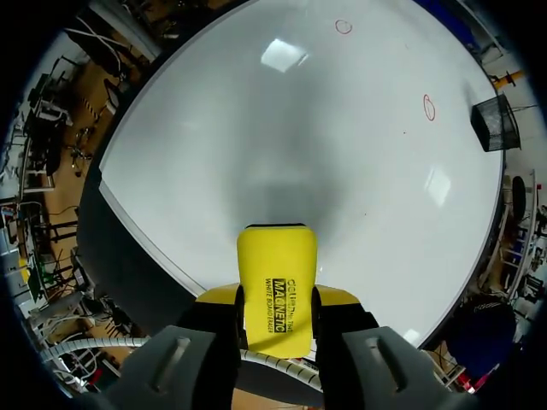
- What's the spatial distance between the yellow rectangular block eraser located at (278, 257) and the spot at (387, 148)?
- about 15.2 centimetres
- What's the spatial distance between the spot at (387, 222) and the spot at (231, 260)?
- about 15.8 centimetres
- What's the spatial distance between the spot at (237, 59) and the spot at (336, 88)?
- about 11.3 centimetres
